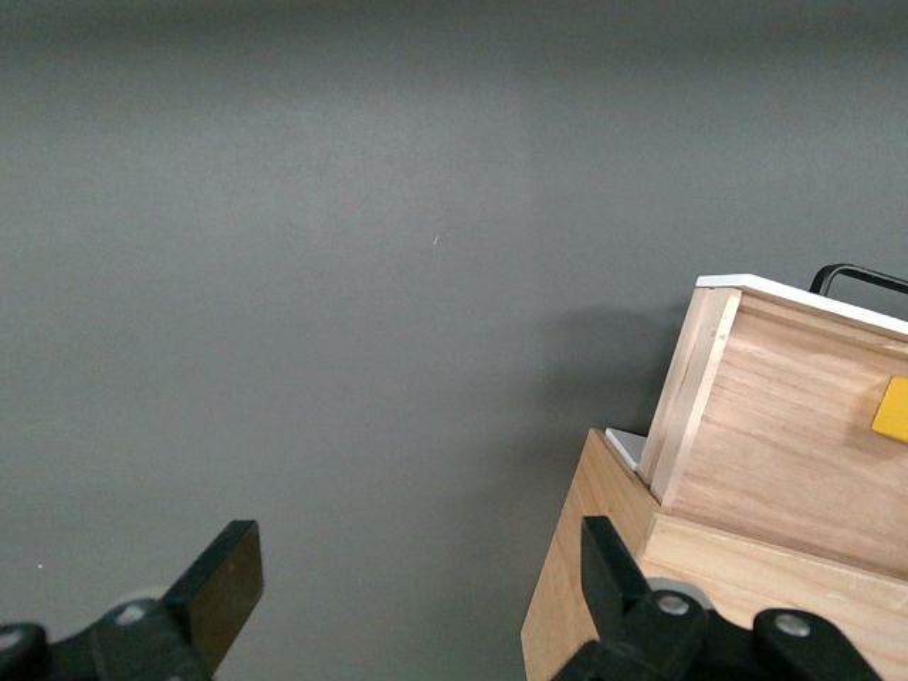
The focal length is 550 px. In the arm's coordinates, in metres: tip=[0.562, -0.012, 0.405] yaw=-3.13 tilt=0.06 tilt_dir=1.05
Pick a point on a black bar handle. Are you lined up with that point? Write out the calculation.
Black bar handle: at (820, 283)
Going straight down, the gripper lands at: (460, 351)
Error right in the image ≈ 0.284 m
Error up in the image ≈ 0.068 m
Image right, in the arm's axes = (cos(yaw), sin(yaw)) = (cos(-3.13), sin(-3.13)) = (-1.000, -0.012)
Image up, in the arm's axes = (-sin(yaw), cos(yaw)) = (0.012, -1.000)
Move = error right × image right + error up × image up = 0.284 × (-1.000, -0.012) + 0.068 × (0.012, -1.000) = (-0.283, -0.071) m
Target = tip + move = (0.562, -0.012) + (-0.283, -0.071) = (0.279, -0.083) m
Length of the move = √((-0.283)² + (-0.071)²) = 0.292 m
Lined up (within 0.02 m)? 0.292 ≥ 0.02, so no
